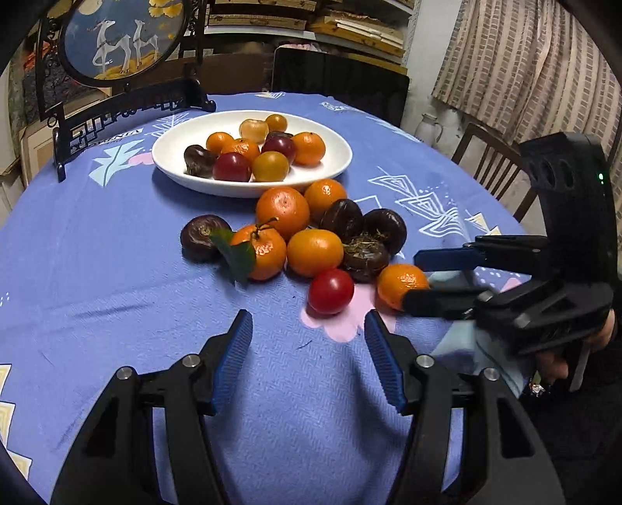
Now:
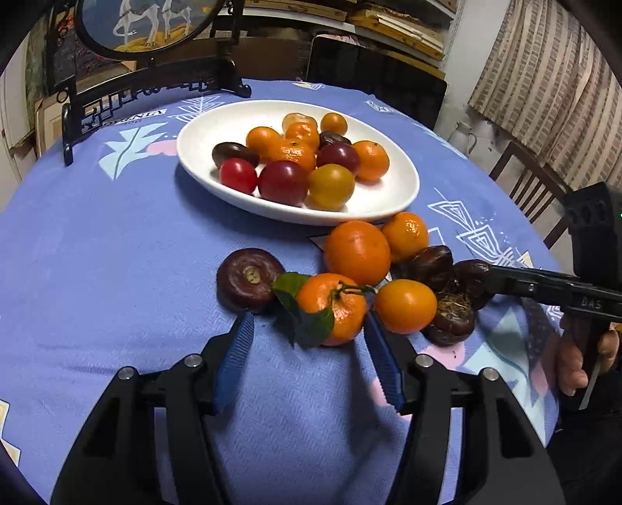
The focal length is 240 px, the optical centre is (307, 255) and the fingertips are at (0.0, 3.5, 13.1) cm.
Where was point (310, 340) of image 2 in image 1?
[239, 269]
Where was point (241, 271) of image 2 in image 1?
[197, 228]
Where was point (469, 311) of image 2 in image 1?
[379, 246]
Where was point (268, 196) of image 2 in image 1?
[221, 180]
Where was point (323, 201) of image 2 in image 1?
[264, 180]
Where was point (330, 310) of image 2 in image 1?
[250, 244]
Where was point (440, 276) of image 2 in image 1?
[349, 224]
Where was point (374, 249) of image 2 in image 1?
[291, 206]
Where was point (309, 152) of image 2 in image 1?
[253, 146]
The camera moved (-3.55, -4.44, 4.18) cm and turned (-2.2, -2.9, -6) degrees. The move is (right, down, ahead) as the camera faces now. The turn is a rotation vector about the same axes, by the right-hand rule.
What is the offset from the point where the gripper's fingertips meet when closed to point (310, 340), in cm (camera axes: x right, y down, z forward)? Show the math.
Match in image 1: (239, 269)
Lens distortion: small
Without the rotation = (239, 269) rotated by (2.2, 2.9, 6) degrees = (251, 253)
Disparity in y = 253 - 340 = -87 px
Pixels from centre = 253 - 255 = -2 px
Depth = (focal length * move down - pixels from centre * move ahead) / disparity = (240 * (-4.44) - (-2) * 4.18) / (-87) = (-1065.6 - (-8.36)) / (-87) = -1057.24 / (-87) = 12.2 cm
Right of the camera: about 0.1 cm
Down from the camera: about 4.5 cm
Offset = (right, down, depth) - fingertips = (0.1, 4.5, 12.2) - (0.0, 3.5, 13.1) = (0.1, 1.0, -0.9) cm
Between the fingers? yes
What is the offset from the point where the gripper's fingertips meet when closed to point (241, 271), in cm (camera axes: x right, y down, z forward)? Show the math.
Match in image 1: (197, 228)
Lens distortion: too large to triangulate
Estimated depth: about 13.0 cm
Right of the camera = (x - centre x) * depth / focal length = (241 - 307) * 13.0 / 240 = -3.6 cm
Down from the camera = (y - centre y) * depth / focal length = (271 - 255) * 13.0 / 240 = 0.9 cm
Offset = (right, down, depth) - fingertips = (-3.6, 0.9, 13.0) - (0.0, 3.5, 13.1) = (-3.6, -2.6, -0.1) cm
Between the fingers? no
